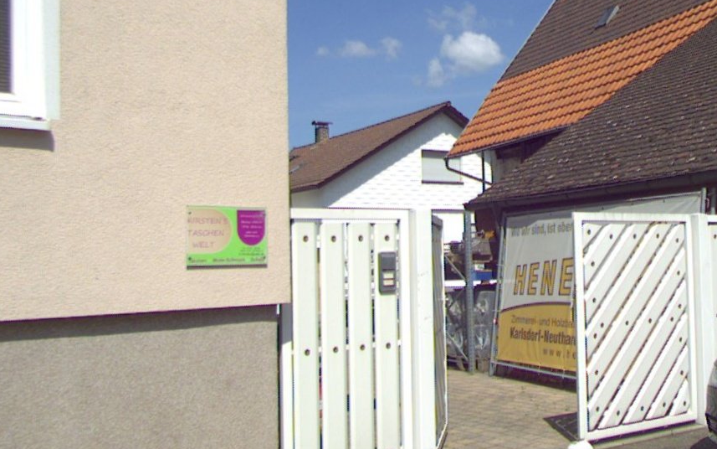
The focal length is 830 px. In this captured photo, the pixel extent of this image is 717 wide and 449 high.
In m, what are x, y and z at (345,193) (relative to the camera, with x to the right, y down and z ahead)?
(-0.38, -1.08, 30.54)

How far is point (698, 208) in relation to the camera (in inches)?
286

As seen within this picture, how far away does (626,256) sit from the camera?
652 cm

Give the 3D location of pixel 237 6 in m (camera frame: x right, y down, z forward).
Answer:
(-0.69, -1.22, 4.93)

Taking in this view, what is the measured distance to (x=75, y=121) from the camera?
173 inches

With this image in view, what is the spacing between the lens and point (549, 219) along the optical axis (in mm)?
9396

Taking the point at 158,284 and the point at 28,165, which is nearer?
the point at 28,165

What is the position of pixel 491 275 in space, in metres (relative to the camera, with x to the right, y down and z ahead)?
(1.76, 0.64, 10.73)

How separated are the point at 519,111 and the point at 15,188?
1660 cm

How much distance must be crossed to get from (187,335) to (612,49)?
1512cm

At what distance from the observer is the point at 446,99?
31.9m

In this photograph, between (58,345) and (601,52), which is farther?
(601,52)

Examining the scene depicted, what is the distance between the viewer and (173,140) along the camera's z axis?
468 cm

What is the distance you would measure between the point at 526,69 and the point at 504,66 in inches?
63.1

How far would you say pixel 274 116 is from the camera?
5.05 metres

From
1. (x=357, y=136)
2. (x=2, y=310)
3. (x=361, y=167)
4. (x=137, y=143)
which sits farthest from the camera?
(x=357, y=136)

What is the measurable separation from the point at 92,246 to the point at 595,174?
612cm

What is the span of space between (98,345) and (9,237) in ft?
2.22

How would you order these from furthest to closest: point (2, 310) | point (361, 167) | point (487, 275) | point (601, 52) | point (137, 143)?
point (361, 167)
point (601, 52)
point (487, 275)
point (137, 143)
point (2, 310)

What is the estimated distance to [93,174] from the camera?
14.5ft

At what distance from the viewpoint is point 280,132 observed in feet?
16.6

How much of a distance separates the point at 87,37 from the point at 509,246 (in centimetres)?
672
